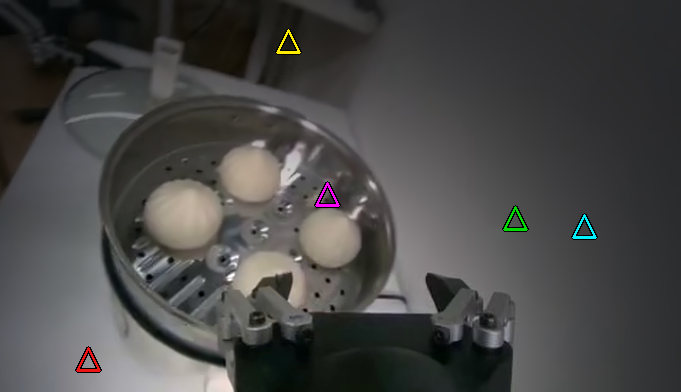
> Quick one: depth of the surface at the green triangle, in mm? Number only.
464
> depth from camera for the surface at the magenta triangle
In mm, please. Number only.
488
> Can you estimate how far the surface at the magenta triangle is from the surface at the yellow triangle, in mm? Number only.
1257
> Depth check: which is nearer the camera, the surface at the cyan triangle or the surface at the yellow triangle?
surface at the cyan triangle
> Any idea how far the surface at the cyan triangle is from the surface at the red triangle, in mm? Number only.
570
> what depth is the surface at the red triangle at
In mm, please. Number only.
391
